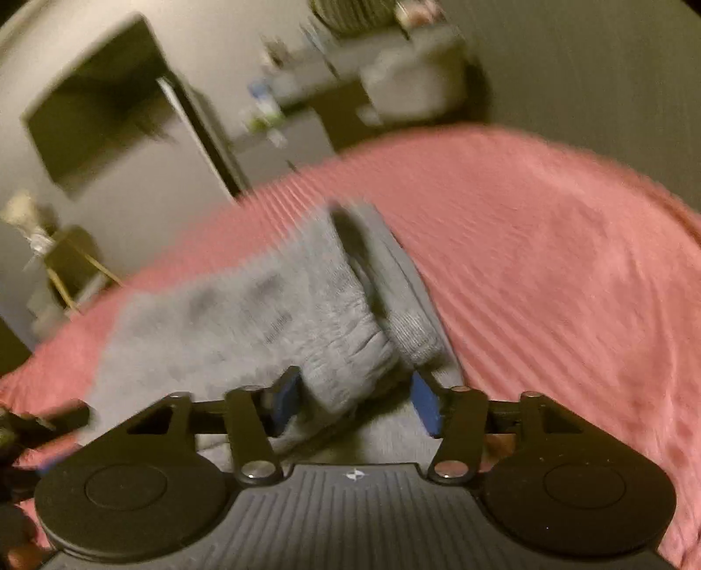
Question: The surface at (467,212) or the surface at (430,72), which one's closer?
Answer: The surface at (467,212).

Question: At what distance from the camera does the surface at (561,89) appear?
Answer: 75.0 centimetres.

Question: distance from camera to the surface at (439,539)?
Answer: 4.0 centimetres.

Question: Please tell me the depth of the surface at (356,193) as seen from the camera.
Answer: 38.7 centimetres.

Question: the depth at the surface at (352,122)?
Answer: 130.5 centimetres.

Question: Would you say the surface at (327,117) sits under 250 centimetres away from the camera? Reply YES or NO.
Answer: YES.

